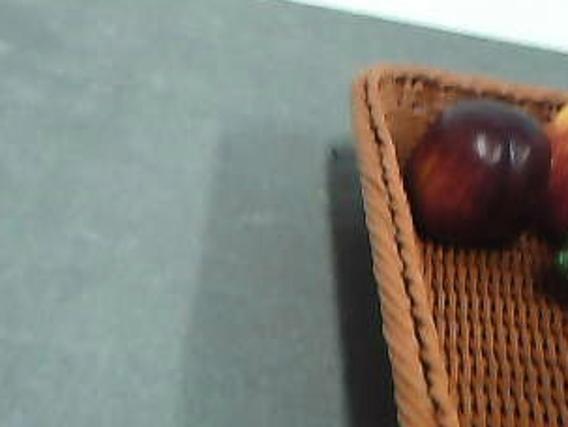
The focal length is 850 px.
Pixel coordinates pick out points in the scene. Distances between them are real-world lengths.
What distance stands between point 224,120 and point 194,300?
17.3 centimetres

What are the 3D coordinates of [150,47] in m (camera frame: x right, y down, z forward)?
(-0.086, -0.107, 0.556)

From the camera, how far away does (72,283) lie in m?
0.326

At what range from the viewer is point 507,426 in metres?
0.294

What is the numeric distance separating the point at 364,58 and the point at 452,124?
254 millimetres

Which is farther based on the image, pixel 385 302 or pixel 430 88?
pixel 430 88

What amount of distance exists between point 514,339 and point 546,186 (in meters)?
0.086

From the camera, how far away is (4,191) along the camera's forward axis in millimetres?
372

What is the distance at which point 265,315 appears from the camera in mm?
333

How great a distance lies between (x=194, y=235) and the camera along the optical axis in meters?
0.373

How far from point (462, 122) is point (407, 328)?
157 millimetres

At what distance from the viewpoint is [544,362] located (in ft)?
1.094

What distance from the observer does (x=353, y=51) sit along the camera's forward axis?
0.628 metres

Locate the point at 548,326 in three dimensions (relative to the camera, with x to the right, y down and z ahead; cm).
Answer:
(10.9, 4.7, 35.3)

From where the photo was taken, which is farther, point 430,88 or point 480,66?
point 480,66

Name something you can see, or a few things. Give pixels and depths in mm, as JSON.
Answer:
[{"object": "dark fruit", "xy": [478, 171], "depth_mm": 367}]

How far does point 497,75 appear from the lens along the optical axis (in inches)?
25.56

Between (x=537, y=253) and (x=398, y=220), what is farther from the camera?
(x=537, y=253)
